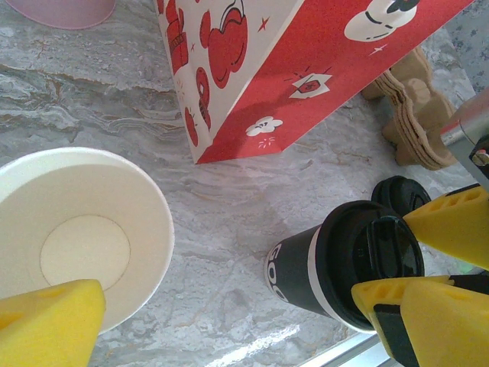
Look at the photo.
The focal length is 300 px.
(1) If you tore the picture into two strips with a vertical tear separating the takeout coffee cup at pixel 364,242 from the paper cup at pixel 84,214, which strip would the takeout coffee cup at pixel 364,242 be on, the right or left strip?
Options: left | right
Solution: right
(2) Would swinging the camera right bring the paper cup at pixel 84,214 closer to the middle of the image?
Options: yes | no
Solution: no
